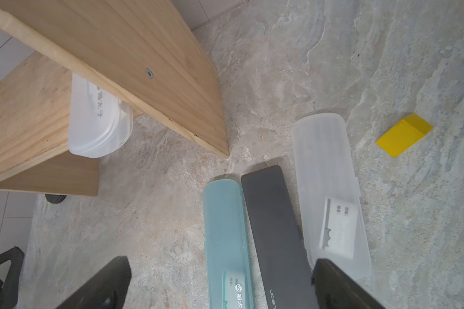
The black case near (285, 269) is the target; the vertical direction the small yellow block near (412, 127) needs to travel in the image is down.
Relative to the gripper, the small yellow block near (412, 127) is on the right.
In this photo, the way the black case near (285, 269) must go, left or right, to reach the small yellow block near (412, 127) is right.
